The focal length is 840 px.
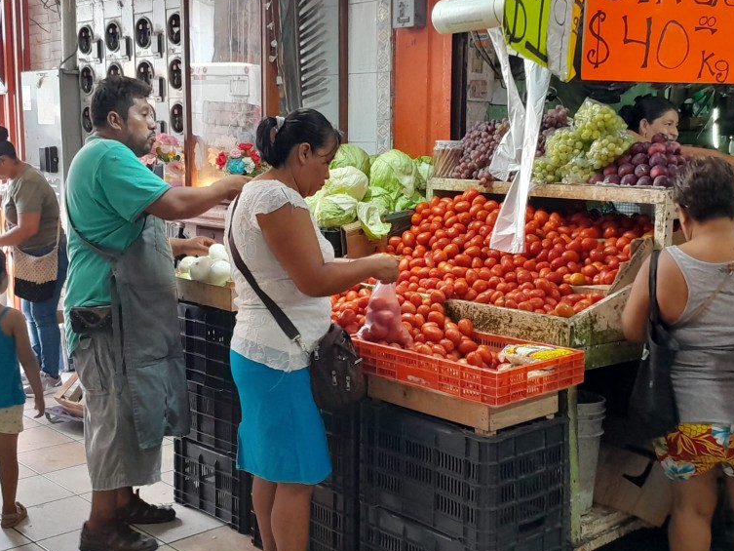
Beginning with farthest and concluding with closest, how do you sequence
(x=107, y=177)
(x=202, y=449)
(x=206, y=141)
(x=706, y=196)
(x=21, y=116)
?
(x=21, y=116)
(x=206, y=141)
(x=202, y=449)
(x=107, y=177)
(x=706, y=196)

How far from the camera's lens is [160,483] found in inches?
183

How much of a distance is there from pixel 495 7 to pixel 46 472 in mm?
3527

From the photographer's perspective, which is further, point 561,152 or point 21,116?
point 21,116

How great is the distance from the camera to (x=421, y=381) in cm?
300

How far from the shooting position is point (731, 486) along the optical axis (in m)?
3.11

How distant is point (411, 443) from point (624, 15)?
2.18 m

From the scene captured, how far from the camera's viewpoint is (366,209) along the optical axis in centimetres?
473

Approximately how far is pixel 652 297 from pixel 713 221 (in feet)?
1.09

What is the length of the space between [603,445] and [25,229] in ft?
13.6

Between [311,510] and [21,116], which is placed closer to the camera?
[311,510]

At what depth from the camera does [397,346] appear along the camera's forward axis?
10.6 ft

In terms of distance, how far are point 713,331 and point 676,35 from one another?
151 centimetres

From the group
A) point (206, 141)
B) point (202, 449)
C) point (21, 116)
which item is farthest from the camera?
point (21, 116)

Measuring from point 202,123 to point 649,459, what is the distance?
14.2ft

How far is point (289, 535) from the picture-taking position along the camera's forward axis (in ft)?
9.67

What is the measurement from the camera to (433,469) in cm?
298

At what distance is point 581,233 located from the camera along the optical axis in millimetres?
3965

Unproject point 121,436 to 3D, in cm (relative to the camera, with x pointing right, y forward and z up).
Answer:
(-107, 367, -70)

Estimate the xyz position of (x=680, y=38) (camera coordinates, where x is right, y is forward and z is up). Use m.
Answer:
(1.40, 3.76, 1.06)

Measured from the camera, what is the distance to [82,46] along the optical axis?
7967mm

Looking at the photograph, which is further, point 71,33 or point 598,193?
point 71,33

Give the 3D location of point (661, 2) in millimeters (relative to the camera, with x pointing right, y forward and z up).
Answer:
(1308, 3738, 1212)
